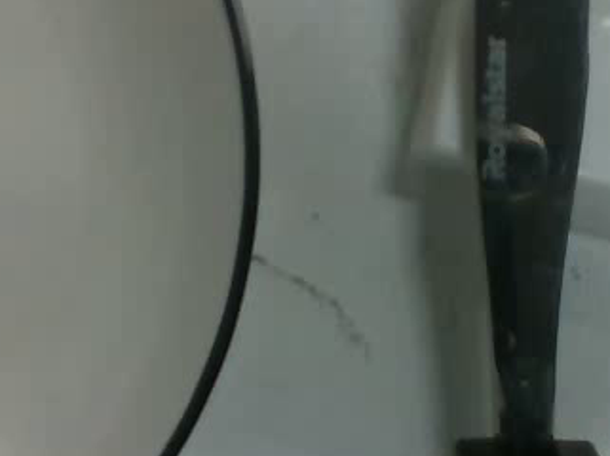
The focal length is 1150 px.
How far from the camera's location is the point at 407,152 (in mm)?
218

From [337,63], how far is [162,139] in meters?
0.036

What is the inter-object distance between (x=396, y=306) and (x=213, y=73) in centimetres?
5.6

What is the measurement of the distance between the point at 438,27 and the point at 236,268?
60 mm

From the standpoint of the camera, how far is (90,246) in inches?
8.32

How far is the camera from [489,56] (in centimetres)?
17.8

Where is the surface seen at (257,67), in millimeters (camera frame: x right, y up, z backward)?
(-9, 30, -218)

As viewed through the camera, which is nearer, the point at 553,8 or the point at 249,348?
the point at 553,8

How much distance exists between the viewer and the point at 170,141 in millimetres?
209

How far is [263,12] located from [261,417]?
76 millimetres

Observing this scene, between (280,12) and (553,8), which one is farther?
(280,12)

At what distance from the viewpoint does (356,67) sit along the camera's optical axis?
21.8 cm

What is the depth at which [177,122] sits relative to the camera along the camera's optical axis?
20.7 cm

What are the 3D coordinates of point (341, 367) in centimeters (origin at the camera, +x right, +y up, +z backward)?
(0.7, -2.7, -21.7)

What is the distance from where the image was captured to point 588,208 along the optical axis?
20.9 cm

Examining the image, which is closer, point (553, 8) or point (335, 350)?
point (553, 8)

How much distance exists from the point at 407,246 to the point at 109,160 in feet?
0.189

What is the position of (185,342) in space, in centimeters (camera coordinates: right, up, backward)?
(-2.1, -2.0, -20.1)

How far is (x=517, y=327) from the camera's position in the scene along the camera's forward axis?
7.09 inches

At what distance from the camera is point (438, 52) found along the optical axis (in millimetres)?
210

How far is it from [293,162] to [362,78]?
0.020 m
